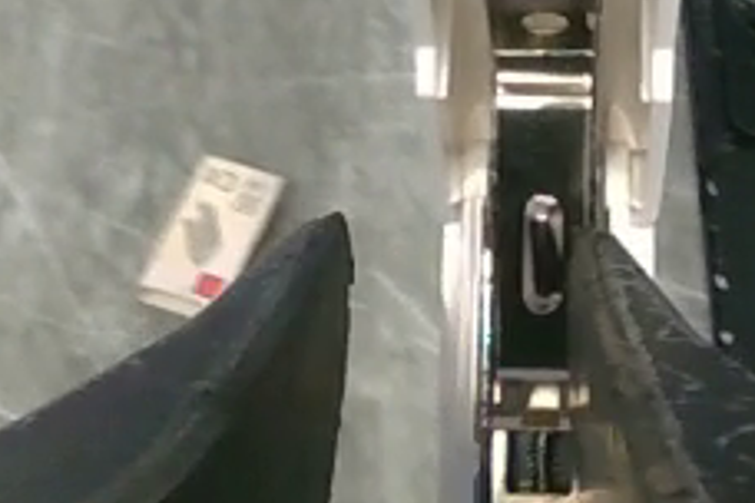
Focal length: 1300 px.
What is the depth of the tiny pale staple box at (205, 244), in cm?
45.0
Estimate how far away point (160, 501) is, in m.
0.076
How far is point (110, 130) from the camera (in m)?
0.489
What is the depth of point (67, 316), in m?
0.448
